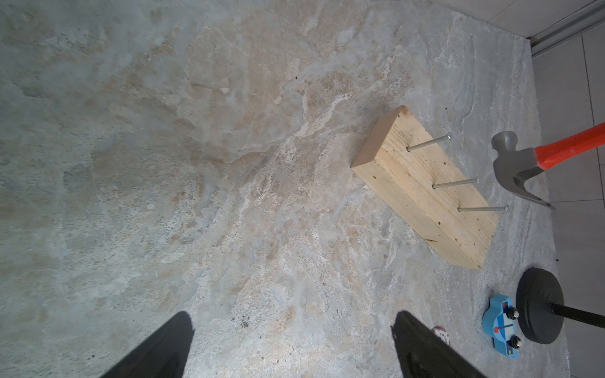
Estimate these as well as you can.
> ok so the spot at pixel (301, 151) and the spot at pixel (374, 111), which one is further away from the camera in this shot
The spot at pixel (374, 111)
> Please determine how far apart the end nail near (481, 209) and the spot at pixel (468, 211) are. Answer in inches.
About 0.6 in
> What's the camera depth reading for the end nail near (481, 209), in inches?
About 10.3 in
